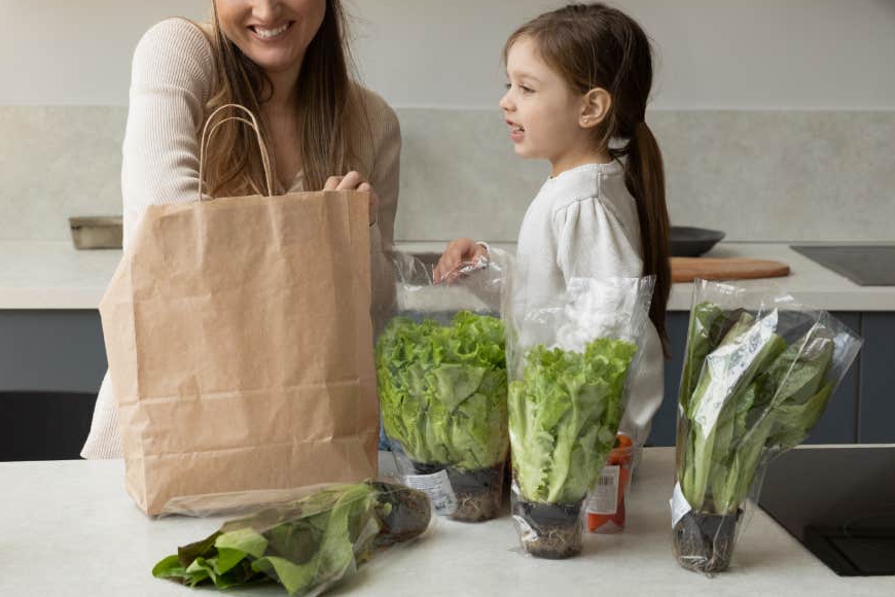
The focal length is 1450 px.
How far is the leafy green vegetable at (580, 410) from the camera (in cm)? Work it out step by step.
Opposite edges: (557, 345), (557, 505)
True size ≈ 13.7 cm
Apparent size = 505 - 345 = 160 px
Distance from the camera = focal length × true size / apparent size = 1450 × 13.7 / 160 = 124.2 cm
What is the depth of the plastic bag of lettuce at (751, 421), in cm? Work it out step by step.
Opposite edges: (777, 296), (723, 572)
True size ≈ 24.1 cm
Apparent size = √((777 - 723)² + (572 - 296)²) = 281 px
Distance from the camera = focal length × true size / apparent size = 1450 × 24.1 / 281 = 124.4 cm
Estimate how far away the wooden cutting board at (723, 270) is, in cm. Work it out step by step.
Opposite edges: (671, 270), (790, 270)
True size ≈ 23.7 cm
Apparent size = 790 - 671 = 119 px
Distance from the camera = focal length × true size / apparent size = 1450 × 23.7 / 119 = 288.8 cm
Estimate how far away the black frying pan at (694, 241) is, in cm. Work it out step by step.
Opposite edges: (669, 234), (725, 236)
True size ≈ 11.9 cm
Apparent size = √((725 - 669)² + (236 - 234)²) = 56 px
Distance from the camera = focal length × true size / apparent size = 1450 × 11.9 / 56 = 308.1 cm
